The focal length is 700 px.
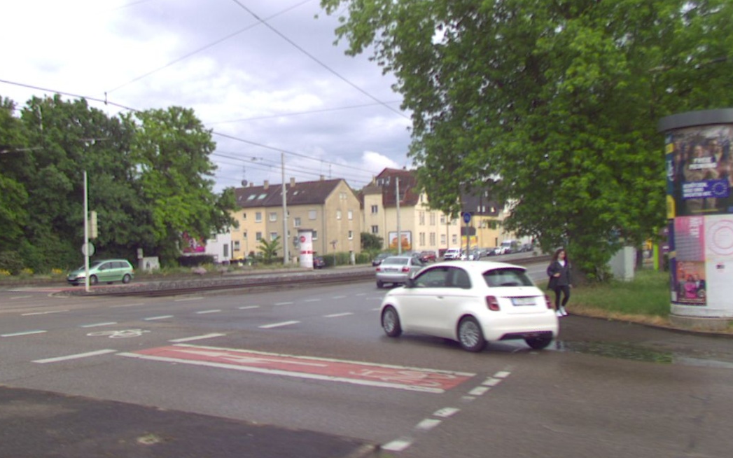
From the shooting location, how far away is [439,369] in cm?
1018

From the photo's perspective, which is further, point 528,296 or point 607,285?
point 607,285

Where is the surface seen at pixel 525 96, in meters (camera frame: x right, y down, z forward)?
(4.37, -3.60, 20.68)

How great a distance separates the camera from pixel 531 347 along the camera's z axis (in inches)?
447

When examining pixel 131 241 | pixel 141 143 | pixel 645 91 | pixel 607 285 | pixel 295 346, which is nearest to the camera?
pixel 295 346

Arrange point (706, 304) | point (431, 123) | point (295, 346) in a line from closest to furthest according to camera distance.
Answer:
point (295, 346) < point (706, 304) < point (431, 123)

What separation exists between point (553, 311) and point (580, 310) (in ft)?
1.61

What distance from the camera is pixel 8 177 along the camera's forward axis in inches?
1764

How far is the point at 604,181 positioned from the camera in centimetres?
1907

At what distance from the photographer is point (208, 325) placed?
15627 millimetres

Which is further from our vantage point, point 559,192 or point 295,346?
point 559,192

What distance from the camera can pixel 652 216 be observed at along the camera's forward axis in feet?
60.3

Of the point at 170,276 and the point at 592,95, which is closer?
the point at 592,95

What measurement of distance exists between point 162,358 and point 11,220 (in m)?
36.0

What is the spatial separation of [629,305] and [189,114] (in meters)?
50.3

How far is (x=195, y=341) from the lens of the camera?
12535 millimetres

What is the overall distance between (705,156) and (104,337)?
471 inches

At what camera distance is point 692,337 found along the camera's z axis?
558 inches

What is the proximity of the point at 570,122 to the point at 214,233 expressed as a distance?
4414 centimetres

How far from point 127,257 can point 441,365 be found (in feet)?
155

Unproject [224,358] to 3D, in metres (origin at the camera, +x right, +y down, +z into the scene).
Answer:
(-2.15, 1.91, 10.30)

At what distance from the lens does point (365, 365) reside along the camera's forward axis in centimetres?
1026

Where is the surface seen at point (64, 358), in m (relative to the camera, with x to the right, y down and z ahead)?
(-4.57, 1.91, 10.02)
